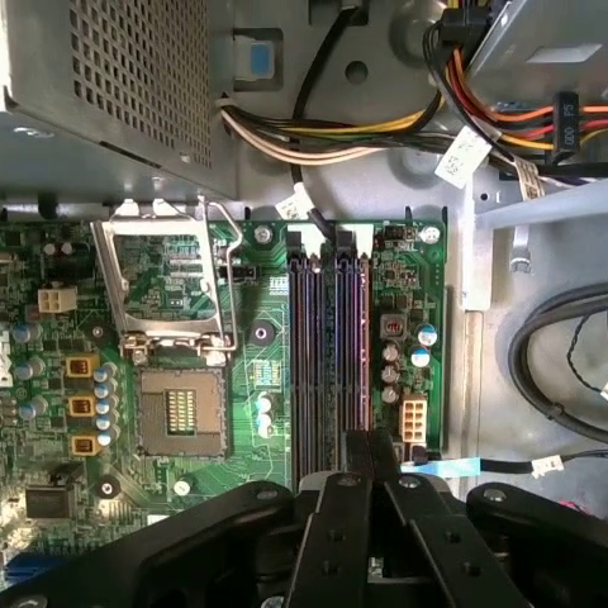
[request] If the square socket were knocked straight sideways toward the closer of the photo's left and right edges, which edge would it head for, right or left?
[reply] Left
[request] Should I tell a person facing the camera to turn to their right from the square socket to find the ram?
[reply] No
